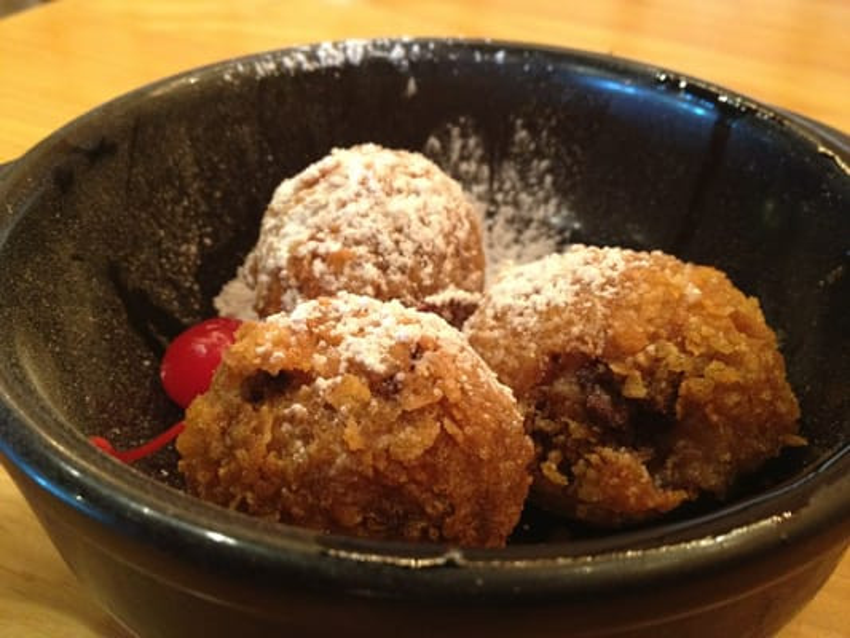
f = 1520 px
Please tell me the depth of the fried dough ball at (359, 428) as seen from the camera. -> 22.8 centimeters
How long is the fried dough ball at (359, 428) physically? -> 5.2 centimeters
